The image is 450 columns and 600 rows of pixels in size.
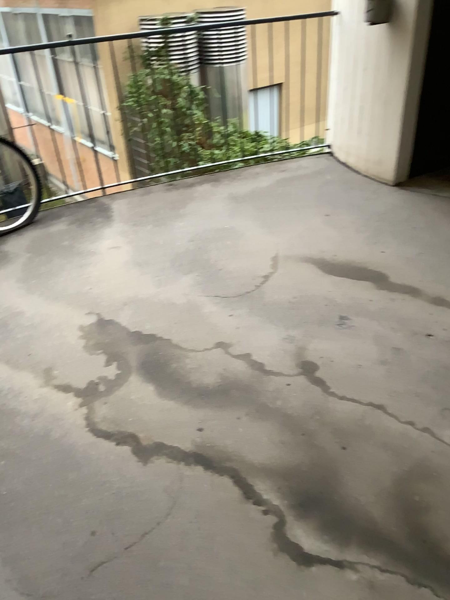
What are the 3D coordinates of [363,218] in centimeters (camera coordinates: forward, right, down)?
(310, 87, -47)

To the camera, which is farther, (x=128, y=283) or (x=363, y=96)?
(x=363, y=96)

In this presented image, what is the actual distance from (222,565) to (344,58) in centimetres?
356

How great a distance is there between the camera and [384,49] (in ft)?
10.5

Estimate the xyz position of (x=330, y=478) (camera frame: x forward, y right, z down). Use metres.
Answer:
(1.55, 0.33, 0.58)

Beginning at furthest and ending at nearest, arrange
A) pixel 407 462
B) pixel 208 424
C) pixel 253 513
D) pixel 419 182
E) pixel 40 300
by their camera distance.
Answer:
pixel 419 182
pixel 40 300
pixel 208 424
pixel 407 462
pixel 253 513

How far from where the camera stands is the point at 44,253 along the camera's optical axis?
294 centimetres

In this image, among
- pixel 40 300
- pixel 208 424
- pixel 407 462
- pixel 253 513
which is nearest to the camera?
pixel 253 513

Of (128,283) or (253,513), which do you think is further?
(128,283)

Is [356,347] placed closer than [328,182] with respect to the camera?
Yes

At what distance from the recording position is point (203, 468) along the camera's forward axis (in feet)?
5.27

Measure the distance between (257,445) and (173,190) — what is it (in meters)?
2.47

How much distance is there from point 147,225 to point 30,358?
1.33 metres

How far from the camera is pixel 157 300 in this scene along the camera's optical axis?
246 cm

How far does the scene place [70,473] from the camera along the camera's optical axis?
162cm

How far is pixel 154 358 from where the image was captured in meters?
2.08

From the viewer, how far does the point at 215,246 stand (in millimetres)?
2902

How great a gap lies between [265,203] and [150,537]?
94.5 inches

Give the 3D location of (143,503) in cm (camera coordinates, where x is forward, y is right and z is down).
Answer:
(151, -25, 64)

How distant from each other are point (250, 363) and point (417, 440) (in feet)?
2.24

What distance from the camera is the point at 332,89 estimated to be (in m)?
4.02

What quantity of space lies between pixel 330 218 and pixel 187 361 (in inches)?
60.8

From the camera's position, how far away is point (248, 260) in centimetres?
274
